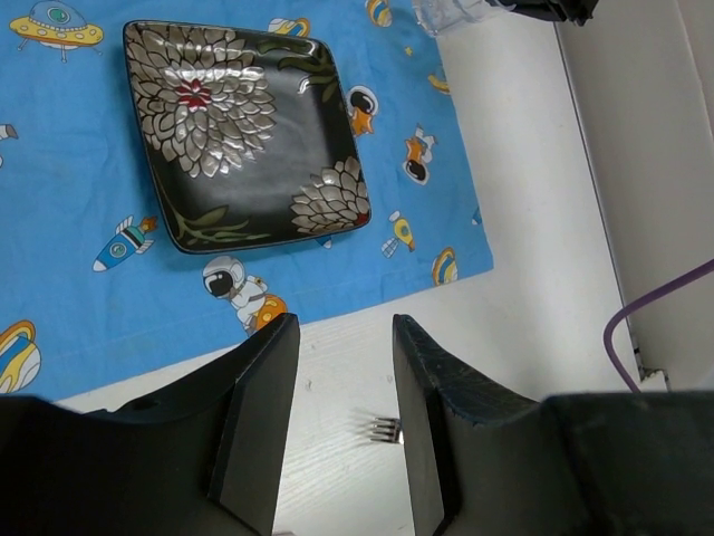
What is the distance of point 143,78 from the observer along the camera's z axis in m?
0.34

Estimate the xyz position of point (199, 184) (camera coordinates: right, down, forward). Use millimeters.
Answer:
(-132, -73, 356)

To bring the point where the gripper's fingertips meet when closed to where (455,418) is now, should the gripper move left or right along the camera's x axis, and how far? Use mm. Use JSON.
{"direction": "right", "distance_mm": 19}

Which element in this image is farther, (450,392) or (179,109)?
(179,109)

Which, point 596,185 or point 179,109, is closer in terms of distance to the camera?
point 179,109

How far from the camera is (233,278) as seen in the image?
375 mm

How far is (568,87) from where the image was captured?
0.70m

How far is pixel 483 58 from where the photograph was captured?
595 millimetres

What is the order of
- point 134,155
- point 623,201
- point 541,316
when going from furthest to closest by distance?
point 623,201 → point 541,316 → point 134,155

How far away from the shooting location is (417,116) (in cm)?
51.2

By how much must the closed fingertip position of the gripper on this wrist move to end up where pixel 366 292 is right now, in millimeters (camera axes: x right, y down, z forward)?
(12, 2, 294)

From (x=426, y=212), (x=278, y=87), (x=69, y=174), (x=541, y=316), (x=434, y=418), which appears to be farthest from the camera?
(x=541, y=316)

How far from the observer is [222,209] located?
36.2cm

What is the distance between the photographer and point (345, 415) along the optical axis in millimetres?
414

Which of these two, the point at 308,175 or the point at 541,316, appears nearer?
the point at 308,175

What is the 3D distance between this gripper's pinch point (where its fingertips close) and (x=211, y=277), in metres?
0.25

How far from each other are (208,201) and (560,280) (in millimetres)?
497

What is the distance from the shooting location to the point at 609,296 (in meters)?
0.69

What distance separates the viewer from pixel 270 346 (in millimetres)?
109

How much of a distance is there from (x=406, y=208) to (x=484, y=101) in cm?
22.1

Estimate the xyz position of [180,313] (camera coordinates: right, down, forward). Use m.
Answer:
(-0.144, 0.031, 0.349)

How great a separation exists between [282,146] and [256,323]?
163 millimetres

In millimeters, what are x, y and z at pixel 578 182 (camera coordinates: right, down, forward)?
(345, -144, 685)

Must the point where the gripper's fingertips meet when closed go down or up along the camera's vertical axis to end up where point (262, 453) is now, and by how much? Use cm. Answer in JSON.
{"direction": "down", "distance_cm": 2.4}

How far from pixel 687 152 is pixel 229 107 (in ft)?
2.15

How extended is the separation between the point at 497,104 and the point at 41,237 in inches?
21.51

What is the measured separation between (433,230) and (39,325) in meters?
0.38
